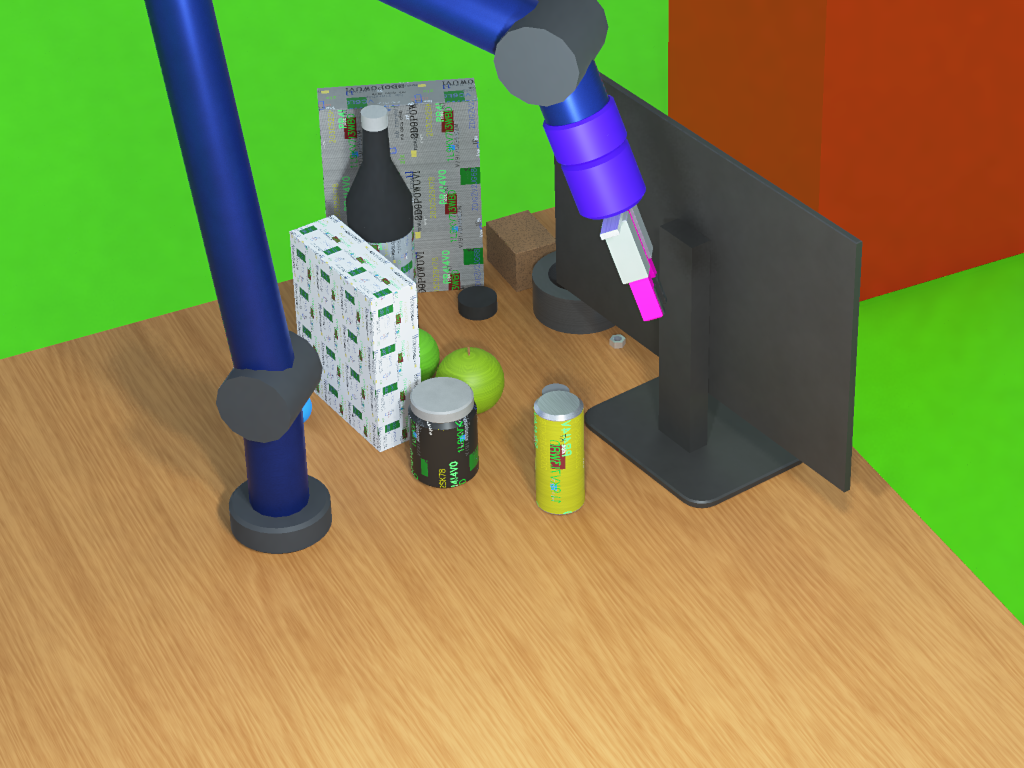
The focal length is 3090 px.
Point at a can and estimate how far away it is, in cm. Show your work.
Location: (559, 452)
Opposite edges: (558, 391), (560, 514)
Size in pixels = sqrt((560 - 558)**2 + (514 - 391)**2) = 123 px
Real size ~ 13.9 cm
Distance from the camera = focal length * real size / size in pixels = 3090 * 13.9 / 123 = 349.2 cm
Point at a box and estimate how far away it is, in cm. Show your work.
Location: (517, 247)
Opposite edges: (494, 267), (542, 225)
Size in pixels = sqrt((542 - 494)**2 + (267 - 225)**2) = 64 px
Real size ~ 7.8 cm
Distance from the camera = focal length * real size / size in pixels = 3090 * 7.8 / 64 = 376.6 cm
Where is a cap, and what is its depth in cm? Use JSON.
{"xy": [477, 303], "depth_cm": 365.0}
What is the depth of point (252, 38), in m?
5.79
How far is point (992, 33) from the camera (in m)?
4.84
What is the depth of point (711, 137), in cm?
517.0
